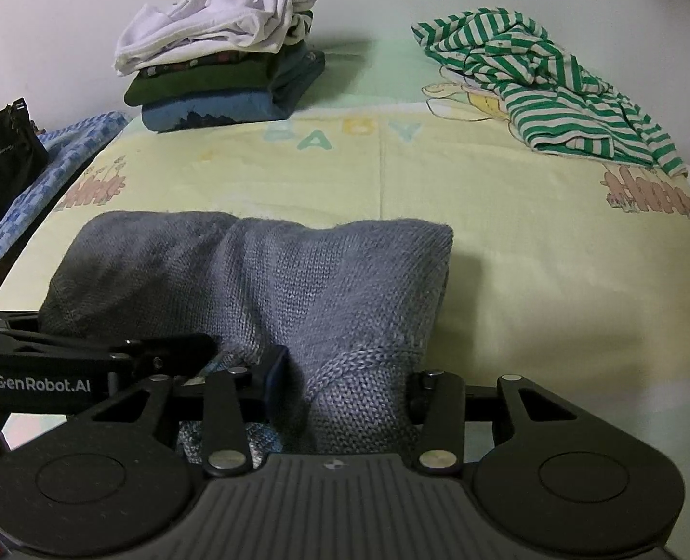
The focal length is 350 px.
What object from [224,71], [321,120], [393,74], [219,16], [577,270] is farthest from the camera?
[393,74]

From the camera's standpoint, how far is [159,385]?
0.263ft

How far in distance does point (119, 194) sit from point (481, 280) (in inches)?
14.31

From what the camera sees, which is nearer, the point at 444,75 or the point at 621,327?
the point at 621,327

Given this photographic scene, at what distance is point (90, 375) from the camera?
3.92 inches

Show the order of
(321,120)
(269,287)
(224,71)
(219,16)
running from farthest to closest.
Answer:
(321,120), (224,71), (219,16), (269,287)

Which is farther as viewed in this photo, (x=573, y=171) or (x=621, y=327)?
(x=573, y=171)

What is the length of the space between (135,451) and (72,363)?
69 millimetres

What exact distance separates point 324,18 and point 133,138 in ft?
1.13

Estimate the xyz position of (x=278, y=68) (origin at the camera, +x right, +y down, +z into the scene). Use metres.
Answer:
(-0.071, -0.228, 0.336)

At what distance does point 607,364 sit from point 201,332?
8.74 inches

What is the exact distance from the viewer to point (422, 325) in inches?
4.35

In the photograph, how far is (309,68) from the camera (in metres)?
0.41

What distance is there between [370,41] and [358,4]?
2.67 inches

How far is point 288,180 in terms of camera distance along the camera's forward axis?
0.30 m

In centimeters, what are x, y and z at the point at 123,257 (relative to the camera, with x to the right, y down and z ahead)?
(-11.7, -1.1, 16.4)

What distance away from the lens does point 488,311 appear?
0.20m

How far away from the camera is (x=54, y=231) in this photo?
0.31 m

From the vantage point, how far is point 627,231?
0.738 feet

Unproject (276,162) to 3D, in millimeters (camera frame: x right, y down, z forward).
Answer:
(-63, -109, 320)

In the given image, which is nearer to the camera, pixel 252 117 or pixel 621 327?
pixel 621 327

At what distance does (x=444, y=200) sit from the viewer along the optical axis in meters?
0.27

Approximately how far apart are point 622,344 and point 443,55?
0.41m
